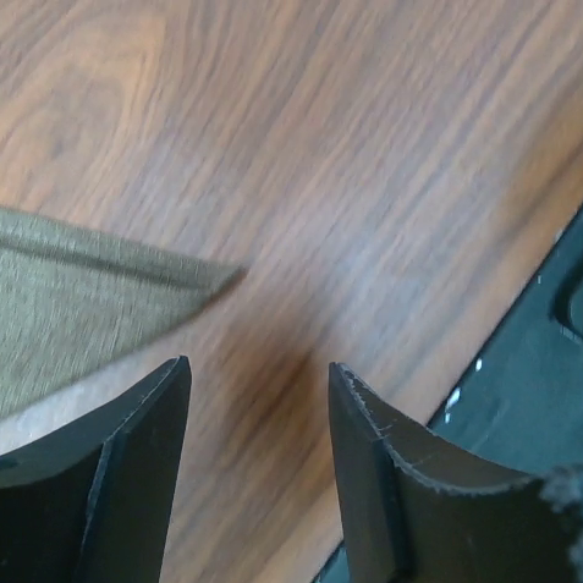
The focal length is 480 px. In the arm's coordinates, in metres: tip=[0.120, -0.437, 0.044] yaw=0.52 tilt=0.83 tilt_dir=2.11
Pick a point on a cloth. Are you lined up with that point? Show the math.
Cloth: at (11, 302)
Spot straight below the gripper: (263, 361)
Offset right in the image ~ -0.093 m
Offset up in the image ~ 0.022 m
Image right, in the arm's axes = (cos(yaw), sin(yaw)) = (cos(0.52), sin(0.52)) = (0.868, 0.497)
Image up, in the arm's axes = (-sin(yaw), cos(yaw)) = (-0.497, 0.868)
Move = offset right * image right + offset up * image up = -0.093 * (0.868, 0.497) + 0.022 * (-0.497, 0.868) = (-0.092, -0.027) m
Goal = tip + move = (0.120, -0.437) + (-0.092, -0.027) = (0.028, -0.464) m
Distance to move = sqrt((-0.092)**2 + (-0.027)**2) = 0.096 m
Lined up (within 0.02 m)? 0.096 >= 0.02, so no
